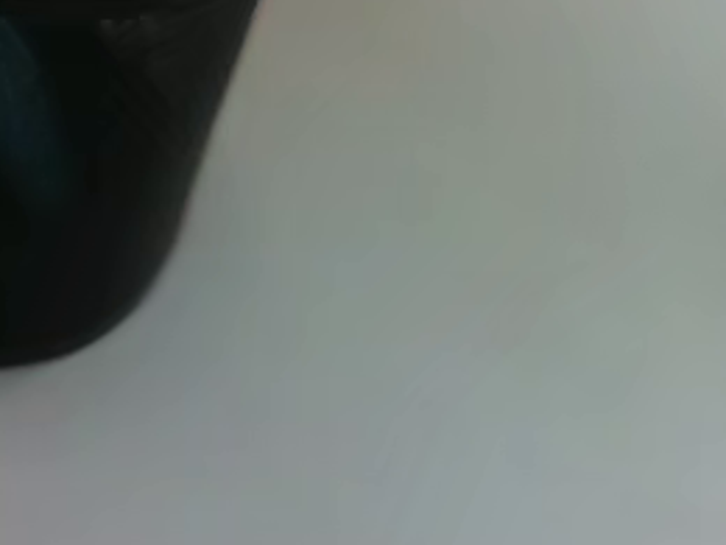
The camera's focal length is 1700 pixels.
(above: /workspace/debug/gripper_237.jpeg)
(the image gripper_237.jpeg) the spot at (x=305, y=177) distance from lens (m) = 0.328
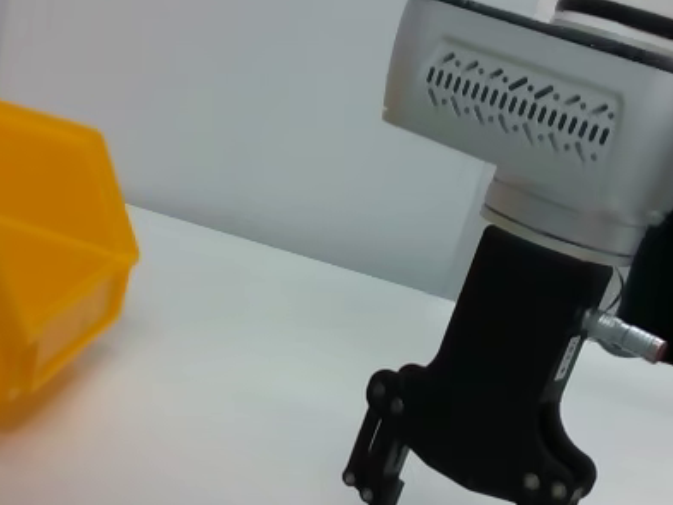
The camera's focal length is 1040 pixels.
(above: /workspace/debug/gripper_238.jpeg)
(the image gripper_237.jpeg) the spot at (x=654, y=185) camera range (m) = 0.352
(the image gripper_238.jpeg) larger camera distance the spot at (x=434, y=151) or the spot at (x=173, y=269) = spot at (x=434, y=151)
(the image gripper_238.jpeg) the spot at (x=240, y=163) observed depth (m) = 0.867
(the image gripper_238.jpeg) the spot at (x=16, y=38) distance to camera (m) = 0.853
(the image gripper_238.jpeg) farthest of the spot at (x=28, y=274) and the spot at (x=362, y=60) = spot at (x=362, y=60)
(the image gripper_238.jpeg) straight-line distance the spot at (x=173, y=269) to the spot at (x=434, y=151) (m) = 0.249
